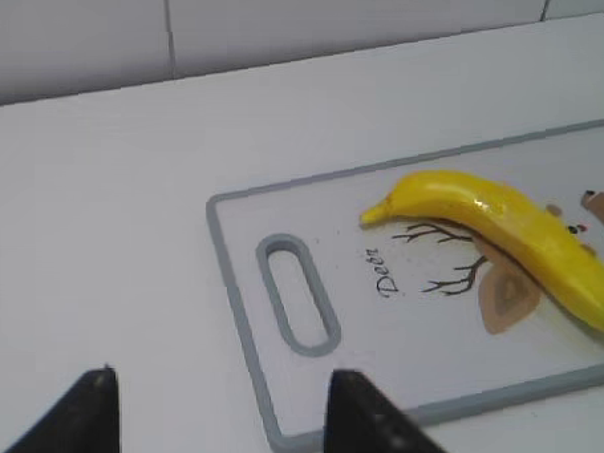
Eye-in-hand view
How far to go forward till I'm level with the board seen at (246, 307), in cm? Around 32.3 centimeters to go.
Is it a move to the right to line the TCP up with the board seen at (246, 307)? yes
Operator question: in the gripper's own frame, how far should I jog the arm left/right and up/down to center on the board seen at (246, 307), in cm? Go 2.3 centimeters to the right and 13.2 centimeters down.
